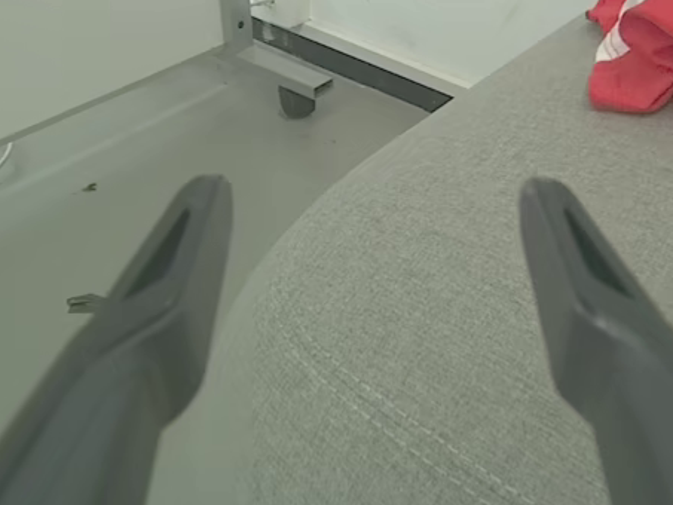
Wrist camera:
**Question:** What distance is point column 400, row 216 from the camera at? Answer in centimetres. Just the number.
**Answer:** 34.5

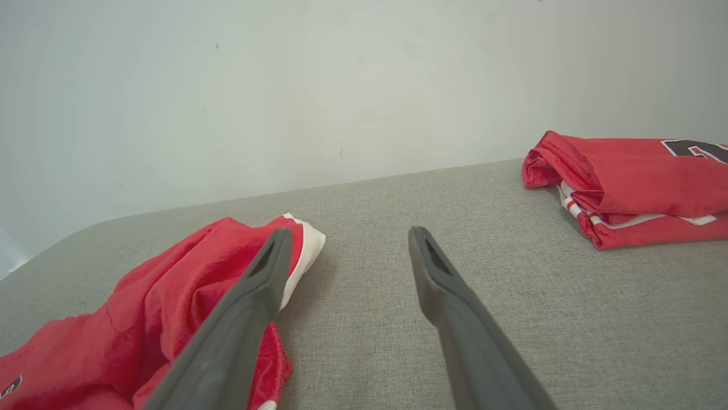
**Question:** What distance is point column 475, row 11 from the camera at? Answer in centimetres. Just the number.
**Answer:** 50.8

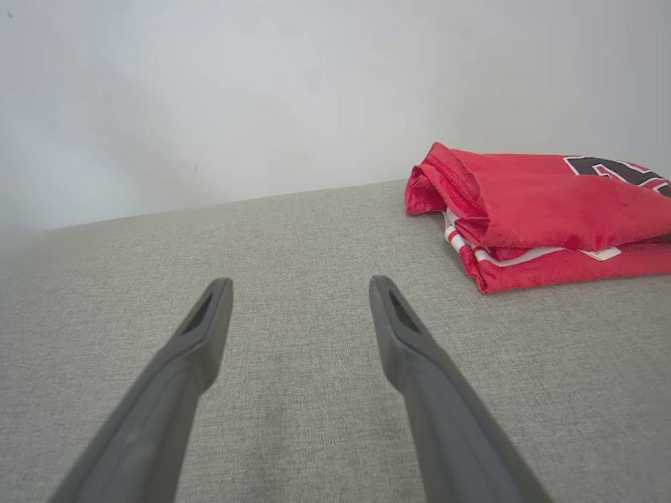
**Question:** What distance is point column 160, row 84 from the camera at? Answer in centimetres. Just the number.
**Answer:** 49.2

